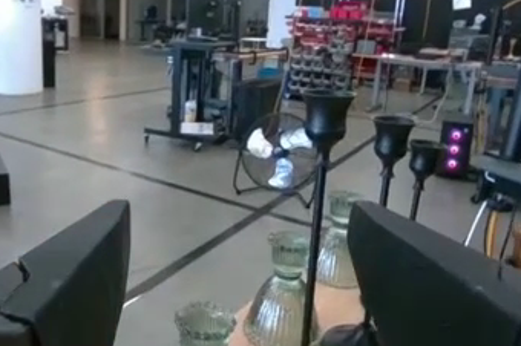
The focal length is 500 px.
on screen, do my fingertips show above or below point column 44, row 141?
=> below
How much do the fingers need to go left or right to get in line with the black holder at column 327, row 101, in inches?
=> 2.5 in right
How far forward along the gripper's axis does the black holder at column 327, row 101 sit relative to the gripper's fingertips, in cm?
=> 18.2 cm
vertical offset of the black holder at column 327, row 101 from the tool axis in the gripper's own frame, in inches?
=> 1.0 in down
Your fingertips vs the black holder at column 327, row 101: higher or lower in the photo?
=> lower
